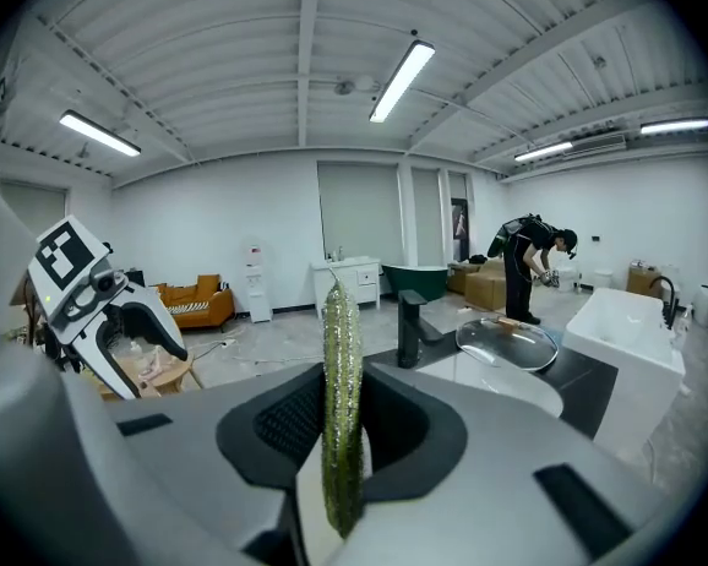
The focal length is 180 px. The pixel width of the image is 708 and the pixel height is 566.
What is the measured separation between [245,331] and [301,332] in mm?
841

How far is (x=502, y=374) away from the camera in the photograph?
36.2cm

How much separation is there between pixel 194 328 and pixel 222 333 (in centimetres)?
60.3

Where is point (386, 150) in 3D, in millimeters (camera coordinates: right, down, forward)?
(590, -2308, 2781)

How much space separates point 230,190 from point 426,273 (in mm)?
3485

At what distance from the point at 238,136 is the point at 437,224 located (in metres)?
3.999

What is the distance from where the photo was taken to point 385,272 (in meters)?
3.192

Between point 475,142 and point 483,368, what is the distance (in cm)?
410.9

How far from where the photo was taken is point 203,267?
2.541 m

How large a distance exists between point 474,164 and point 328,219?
11.145 ft

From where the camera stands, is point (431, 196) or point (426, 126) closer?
point (426, 126)

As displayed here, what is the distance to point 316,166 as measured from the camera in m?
2.733

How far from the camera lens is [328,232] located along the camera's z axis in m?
3.090

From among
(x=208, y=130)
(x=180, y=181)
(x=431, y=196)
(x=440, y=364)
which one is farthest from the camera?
(x=431, y=196)

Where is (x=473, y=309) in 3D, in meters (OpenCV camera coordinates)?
(1.814, 0.412, 2.566)

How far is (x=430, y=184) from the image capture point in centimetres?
345.0

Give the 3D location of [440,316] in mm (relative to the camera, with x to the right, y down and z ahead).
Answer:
(1241, 489, 2538)

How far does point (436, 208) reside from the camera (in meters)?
3.585

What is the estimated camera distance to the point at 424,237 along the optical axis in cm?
361.3

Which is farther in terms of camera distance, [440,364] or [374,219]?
[374,219]

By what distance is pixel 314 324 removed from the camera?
262.5 cm

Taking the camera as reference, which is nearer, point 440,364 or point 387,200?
point 440,364

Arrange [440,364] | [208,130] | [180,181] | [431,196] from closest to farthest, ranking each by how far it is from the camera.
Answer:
[440,364] → [208,130] → [180,181] → [431,196]
